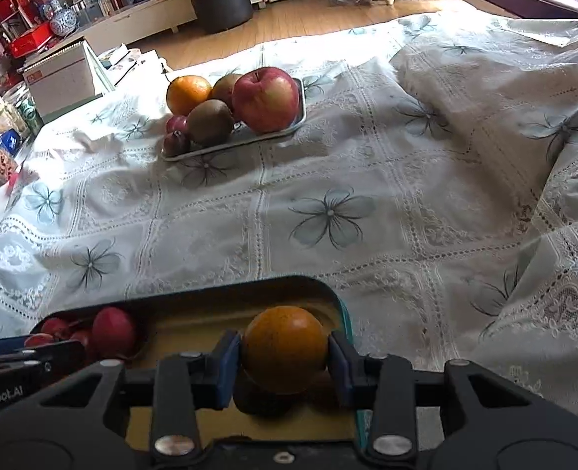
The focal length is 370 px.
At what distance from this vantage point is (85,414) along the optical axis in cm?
5.9

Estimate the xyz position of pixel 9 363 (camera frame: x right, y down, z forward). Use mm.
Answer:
(-164, 73, 161)

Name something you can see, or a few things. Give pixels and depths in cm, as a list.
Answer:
- small orange fruit (284,347): 12.0 cm

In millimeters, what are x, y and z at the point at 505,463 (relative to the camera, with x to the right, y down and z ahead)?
(36, 37, 44)

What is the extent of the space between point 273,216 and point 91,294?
21.0 centimetres

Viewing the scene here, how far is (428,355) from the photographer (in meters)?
0.236

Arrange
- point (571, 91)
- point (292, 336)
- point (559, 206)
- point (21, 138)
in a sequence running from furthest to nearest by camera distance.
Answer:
point (21, 138)
point (571, 91)
point (559, 206)
point (292, 336)

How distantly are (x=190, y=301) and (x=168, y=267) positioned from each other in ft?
0.246

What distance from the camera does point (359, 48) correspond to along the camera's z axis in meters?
0.638

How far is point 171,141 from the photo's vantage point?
42.3 centimetres

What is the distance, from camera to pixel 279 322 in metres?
0.126

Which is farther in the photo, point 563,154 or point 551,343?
point 563,154

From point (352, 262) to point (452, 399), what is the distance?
22.5cm

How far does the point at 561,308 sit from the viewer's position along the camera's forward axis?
15.6 cm

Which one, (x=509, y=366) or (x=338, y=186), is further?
(x=338, y=186)

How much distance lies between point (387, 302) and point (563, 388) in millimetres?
150

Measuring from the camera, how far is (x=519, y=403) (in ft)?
0.206

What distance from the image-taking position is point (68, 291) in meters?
0.362
